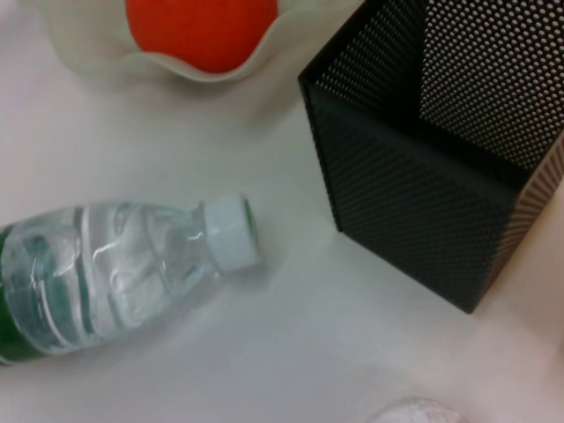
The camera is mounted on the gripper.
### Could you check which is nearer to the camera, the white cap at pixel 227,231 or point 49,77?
Looks like the white cap at pixel 227,231.

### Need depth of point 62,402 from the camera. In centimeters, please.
Somewhere near 24.1 cm.

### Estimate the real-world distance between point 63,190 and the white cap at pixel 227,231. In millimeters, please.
About 121 mm.

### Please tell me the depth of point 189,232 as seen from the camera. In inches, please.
Close to 8.9 in.

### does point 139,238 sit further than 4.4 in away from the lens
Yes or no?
Yes.

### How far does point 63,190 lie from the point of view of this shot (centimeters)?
Around 29.5 cm.

